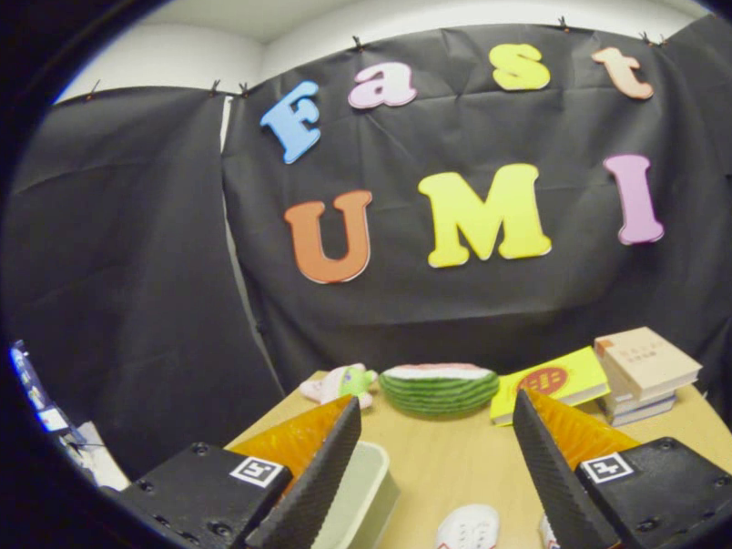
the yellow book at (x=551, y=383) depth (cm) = 51.7
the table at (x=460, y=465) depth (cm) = 45.1
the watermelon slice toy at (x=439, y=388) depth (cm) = 60.2
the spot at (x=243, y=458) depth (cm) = 7.4
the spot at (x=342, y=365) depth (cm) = 106.7
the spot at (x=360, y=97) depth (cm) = 90.4
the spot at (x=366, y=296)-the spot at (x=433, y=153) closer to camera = spot at (x=433, y=153)
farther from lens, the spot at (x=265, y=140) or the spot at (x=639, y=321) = spot at (x=265, y=140)
